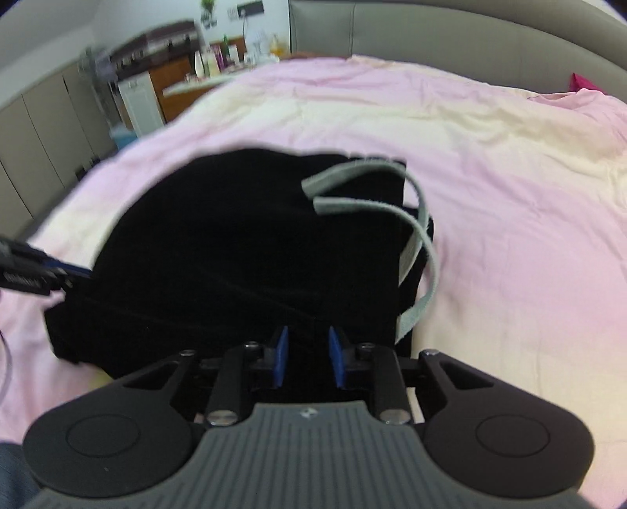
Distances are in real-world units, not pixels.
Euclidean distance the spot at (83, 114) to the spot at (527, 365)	116.9 inches
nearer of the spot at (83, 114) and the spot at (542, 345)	the spot at (542, 345)
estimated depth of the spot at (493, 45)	24.1 inches
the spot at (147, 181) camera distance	15.5 inches
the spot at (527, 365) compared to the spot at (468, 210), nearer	the spot at (527, 365)
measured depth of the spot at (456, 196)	11.9 inches
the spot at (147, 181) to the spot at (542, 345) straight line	20.9 inches
